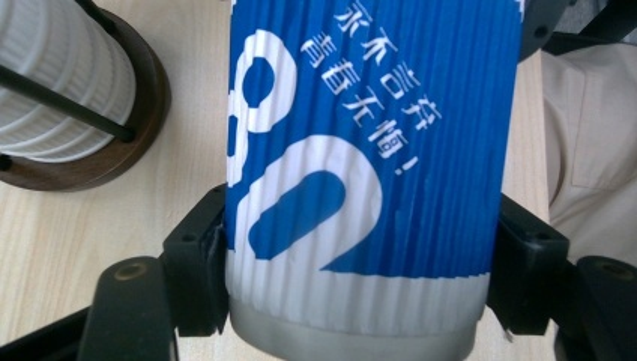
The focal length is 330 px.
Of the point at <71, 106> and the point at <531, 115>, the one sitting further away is the point at <531, 115>.
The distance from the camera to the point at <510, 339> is 180 mm.
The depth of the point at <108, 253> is 177 mm.
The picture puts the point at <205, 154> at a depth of 188 mm.
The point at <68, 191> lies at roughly 177 mm from the camera.
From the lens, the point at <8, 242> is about 175 mm away.
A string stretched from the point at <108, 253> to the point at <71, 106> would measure 86 mm.
